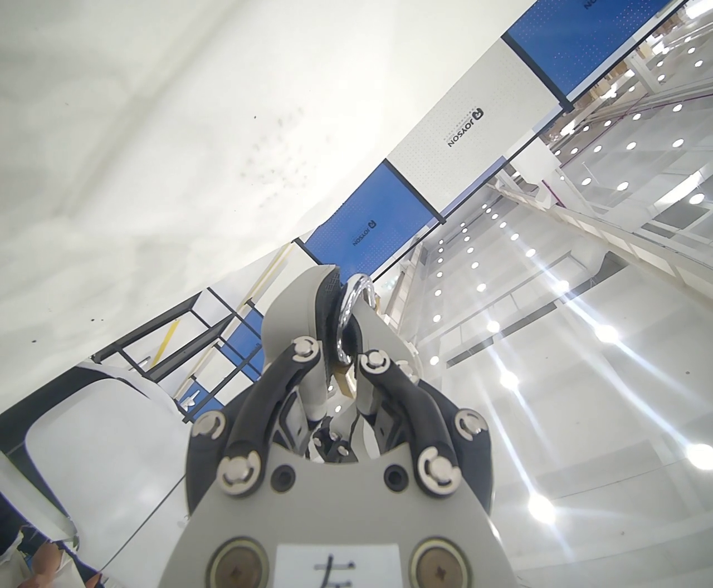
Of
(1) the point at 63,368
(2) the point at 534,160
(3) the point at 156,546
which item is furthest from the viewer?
(2) the point at 534,160

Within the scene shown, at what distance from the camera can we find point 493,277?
956.4 centimetres

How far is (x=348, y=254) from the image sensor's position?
133.23 inches

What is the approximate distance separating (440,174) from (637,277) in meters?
7.687

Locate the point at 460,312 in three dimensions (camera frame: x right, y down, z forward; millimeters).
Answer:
(4211, 664, 9800)

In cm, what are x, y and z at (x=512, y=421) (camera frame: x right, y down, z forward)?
(470.4, 359.3, 735.1)

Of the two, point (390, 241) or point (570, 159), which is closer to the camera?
point (390, 241)

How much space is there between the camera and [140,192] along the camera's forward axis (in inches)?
5.03

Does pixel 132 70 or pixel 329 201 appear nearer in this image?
pixel 132 70

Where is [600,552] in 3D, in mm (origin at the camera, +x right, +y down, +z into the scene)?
(5027, 5102, 4502)

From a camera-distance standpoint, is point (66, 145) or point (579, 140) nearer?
point (66, 145)

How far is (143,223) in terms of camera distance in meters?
0.149

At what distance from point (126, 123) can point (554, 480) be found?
8976 mm

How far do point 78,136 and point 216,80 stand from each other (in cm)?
5.7

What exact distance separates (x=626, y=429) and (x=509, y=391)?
280.0cm

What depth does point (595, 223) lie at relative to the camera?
718.3 cm

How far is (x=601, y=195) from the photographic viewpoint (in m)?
7.451

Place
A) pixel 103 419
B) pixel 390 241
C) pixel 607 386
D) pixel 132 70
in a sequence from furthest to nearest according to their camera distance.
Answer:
pixel 607 386, pixel 390 241, pixel 103 419, pixel 132 70

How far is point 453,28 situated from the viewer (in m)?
0.248

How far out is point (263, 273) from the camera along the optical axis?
395.3 cm

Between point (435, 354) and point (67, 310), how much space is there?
10335 millimetres

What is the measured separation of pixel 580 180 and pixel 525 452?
27.723 feet

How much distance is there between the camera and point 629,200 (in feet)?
21.940
